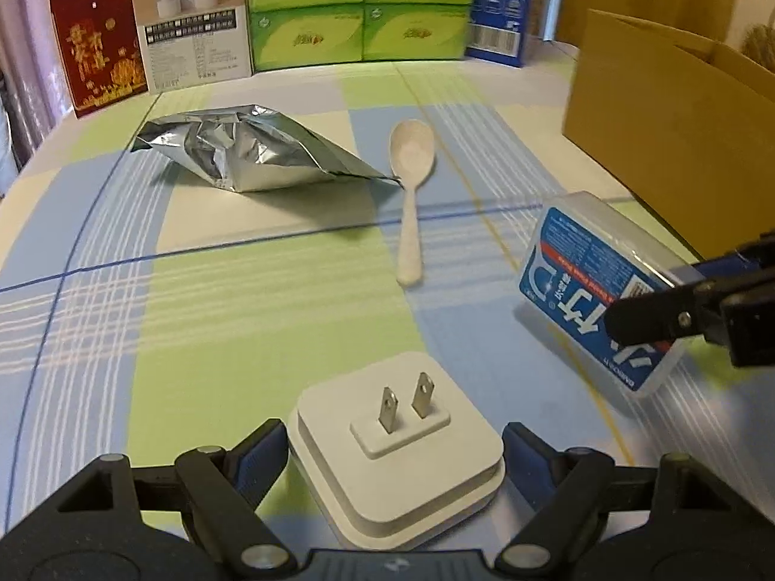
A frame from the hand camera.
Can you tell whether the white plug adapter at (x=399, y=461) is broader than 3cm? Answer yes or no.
yes
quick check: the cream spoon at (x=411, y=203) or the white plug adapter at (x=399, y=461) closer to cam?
white plug adapter
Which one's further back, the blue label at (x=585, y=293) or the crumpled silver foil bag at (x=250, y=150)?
crumpled silver foil bag
